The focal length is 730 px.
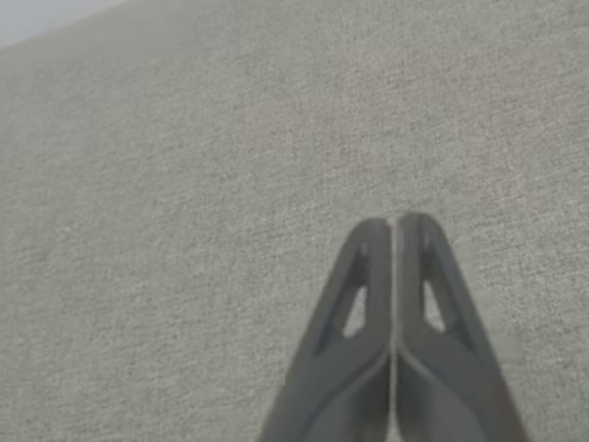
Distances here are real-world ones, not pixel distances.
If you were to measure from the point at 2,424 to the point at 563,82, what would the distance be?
0.204 m

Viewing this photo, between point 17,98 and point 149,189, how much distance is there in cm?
15.5

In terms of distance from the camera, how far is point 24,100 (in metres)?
0.390

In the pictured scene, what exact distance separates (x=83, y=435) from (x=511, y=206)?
0.138 meters

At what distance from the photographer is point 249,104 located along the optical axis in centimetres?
29.2

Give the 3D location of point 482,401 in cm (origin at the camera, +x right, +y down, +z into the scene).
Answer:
(1.9, 1.8, 7.3)

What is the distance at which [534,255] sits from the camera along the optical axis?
0.633ft

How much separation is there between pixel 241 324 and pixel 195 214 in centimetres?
5.3

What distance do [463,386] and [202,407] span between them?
148 mm

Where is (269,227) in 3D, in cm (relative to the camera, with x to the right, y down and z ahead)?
(-0.7, 0.2, 24.2)

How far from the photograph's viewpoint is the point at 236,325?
224mm

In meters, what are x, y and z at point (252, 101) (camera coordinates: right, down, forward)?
(-0.016, -0.047, 0.293)

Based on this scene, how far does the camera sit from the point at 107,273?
262 millimetres

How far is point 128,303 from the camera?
0.250 metres

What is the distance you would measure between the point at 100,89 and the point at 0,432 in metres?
0.170

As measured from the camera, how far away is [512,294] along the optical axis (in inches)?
7.47

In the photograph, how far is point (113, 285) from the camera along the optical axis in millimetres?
257

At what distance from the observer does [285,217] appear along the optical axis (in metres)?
0.242
